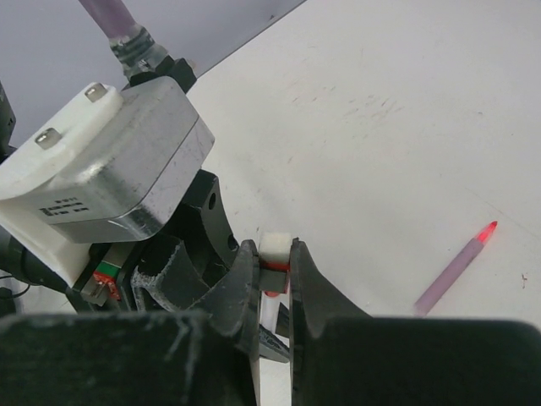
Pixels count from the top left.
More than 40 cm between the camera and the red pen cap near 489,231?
nope
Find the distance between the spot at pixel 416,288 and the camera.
approximately 29.7 cm
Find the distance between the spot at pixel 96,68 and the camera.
approximately 56.9 cm
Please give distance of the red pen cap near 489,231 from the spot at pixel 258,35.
approximately 44.1 cm
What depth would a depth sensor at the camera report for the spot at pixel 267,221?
approximately 38.0 cm
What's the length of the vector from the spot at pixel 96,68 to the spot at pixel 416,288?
approximately 55.0 cm
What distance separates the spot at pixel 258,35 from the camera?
approximately 56.8 cm
